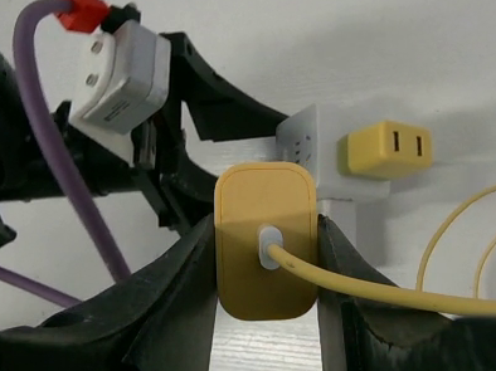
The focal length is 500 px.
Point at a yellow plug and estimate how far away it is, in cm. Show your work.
Location: (389, 150)
Endpoints: (339, 150), (432, 150)
Size in the image = 432 - 339 = 93 px
Physical size ≈ 5.9 cm
Distance = focal length × physical size / size in the image = 500 × 5.9 / 93 = 31.7 cm
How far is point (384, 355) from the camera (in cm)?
4.7
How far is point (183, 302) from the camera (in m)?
0.10
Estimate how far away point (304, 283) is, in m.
0.14
